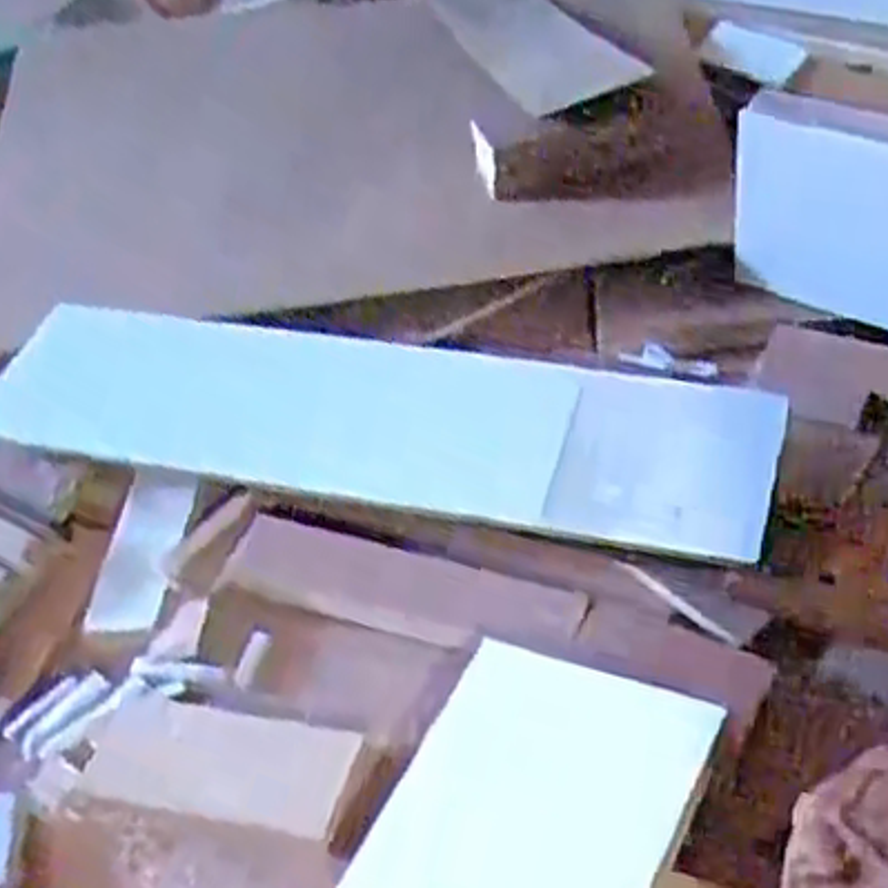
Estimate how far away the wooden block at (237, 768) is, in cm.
56.5
